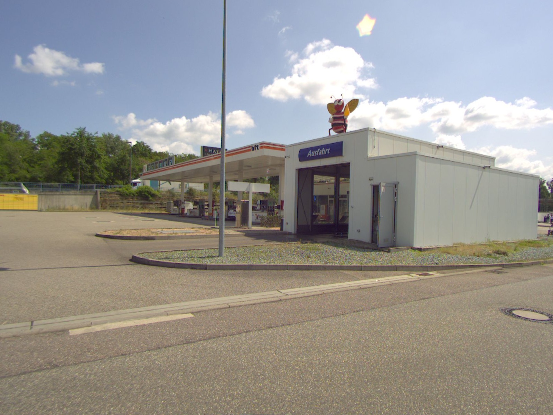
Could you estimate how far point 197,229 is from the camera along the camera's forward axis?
15206 mm

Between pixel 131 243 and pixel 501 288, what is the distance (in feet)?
34.2

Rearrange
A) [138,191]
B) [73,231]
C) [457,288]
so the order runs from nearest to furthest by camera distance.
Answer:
1. [457,288]
2. [73,231]
3. [138,191]

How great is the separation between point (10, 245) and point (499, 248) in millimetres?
16407

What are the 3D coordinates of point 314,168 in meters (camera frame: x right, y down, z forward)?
(2.10, -2.08, 19.24)

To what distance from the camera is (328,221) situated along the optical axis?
2010 cm

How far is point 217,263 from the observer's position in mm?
8048

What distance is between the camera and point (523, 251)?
1321cm

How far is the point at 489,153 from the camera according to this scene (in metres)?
20.6

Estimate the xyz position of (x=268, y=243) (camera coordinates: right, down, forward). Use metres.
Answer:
(-0.27, 1.11, 10.91)

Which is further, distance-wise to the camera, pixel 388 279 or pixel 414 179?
pixel 414 179

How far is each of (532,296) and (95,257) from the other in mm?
9656

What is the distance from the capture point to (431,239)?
1302 centimetres

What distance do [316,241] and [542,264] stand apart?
691 centimetres

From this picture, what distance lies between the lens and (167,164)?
1430 inches

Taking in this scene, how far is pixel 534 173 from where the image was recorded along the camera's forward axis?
18.9m

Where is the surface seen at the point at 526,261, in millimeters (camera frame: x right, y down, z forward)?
(8109, 1705, 11472)

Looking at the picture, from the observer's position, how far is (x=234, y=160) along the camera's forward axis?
2813 centimetres

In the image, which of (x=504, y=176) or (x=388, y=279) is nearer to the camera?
(x=388, y=279)

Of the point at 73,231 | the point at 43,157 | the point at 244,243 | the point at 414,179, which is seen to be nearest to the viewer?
the point at 244,243

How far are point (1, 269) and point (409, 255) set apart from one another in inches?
407

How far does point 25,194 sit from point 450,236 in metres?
46.7

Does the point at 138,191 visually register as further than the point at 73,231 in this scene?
Yes
